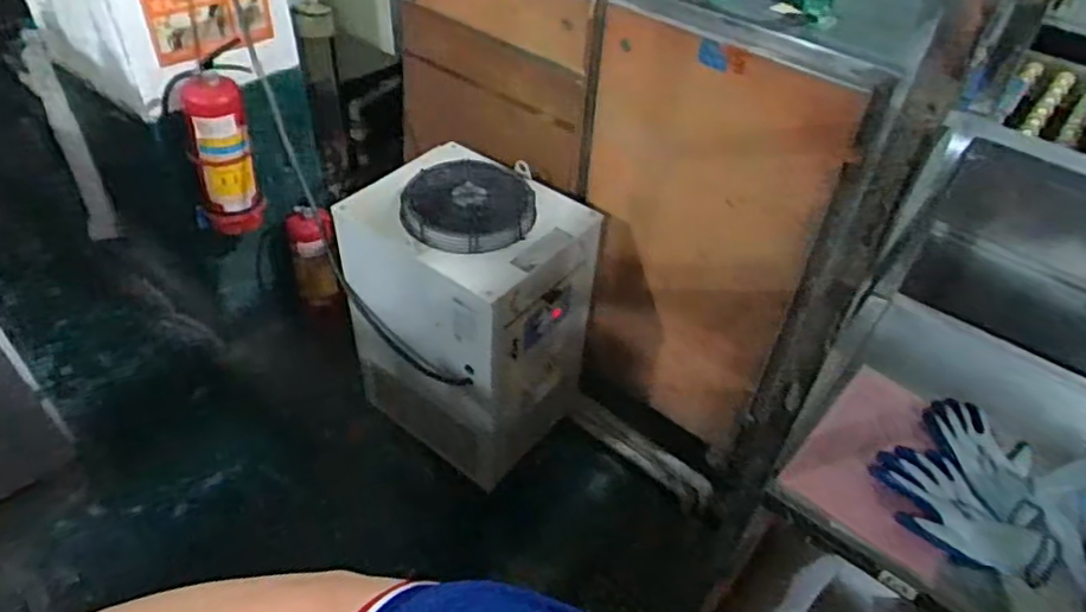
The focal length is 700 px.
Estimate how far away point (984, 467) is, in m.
0.986
